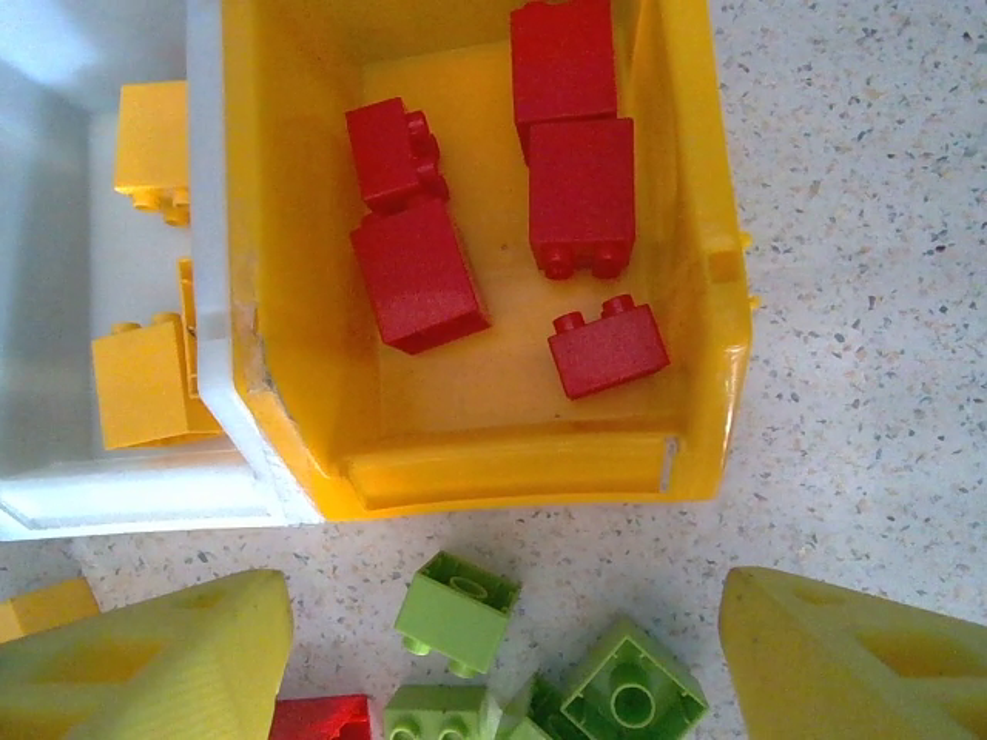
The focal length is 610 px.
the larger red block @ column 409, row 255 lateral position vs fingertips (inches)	1.1 to the left
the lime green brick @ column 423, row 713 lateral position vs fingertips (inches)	1.0 to the left
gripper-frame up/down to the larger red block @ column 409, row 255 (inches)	0.9 up
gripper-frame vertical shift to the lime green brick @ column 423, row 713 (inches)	4.3 down
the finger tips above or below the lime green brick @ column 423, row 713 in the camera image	above
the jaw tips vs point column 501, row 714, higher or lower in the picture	higher
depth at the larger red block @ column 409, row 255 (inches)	7.3
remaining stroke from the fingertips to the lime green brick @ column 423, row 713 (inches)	2.2
